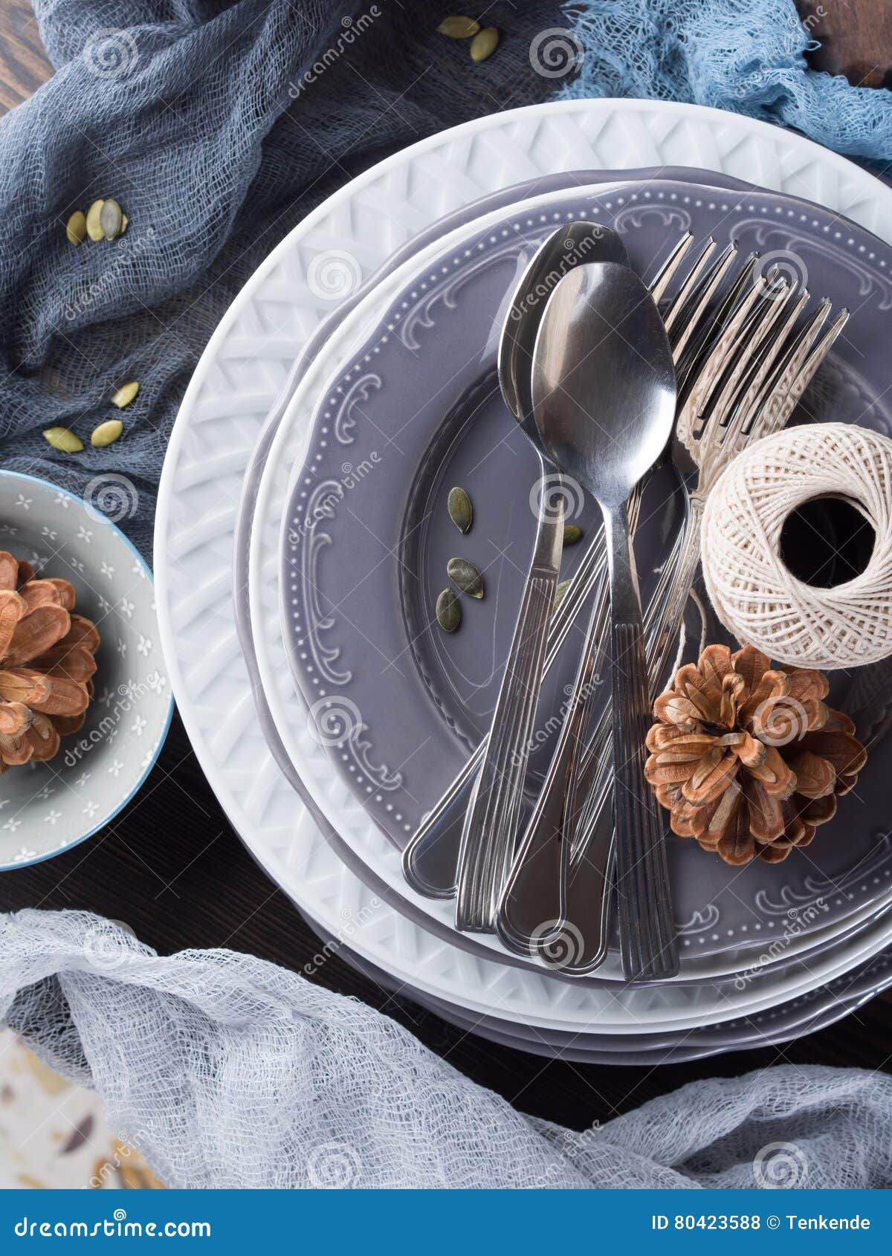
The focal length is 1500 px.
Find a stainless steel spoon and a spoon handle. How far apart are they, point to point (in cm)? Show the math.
Stainless steel spoon: at (608, 458), depth ~ 42.6 cm
Spoon handle: at (631, 782), depth ~ 42.8 cm
Difference in the image plane ~ 9.2 cm
Depth difference = 42.8 - 42.6 = 0.2 cm
Distance = sqrt(difference in the image plane**2 + depth difference**2) = sqrt(9.2**2 + 0.2**2) = 9.2 cm
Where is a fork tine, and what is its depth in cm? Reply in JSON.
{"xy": [713, 366], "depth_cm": 42.3}
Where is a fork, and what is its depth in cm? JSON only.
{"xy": [700, 455], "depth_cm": 42.7}
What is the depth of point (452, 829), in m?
0.434
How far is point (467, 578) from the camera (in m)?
0.441
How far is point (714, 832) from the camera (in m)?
0.416
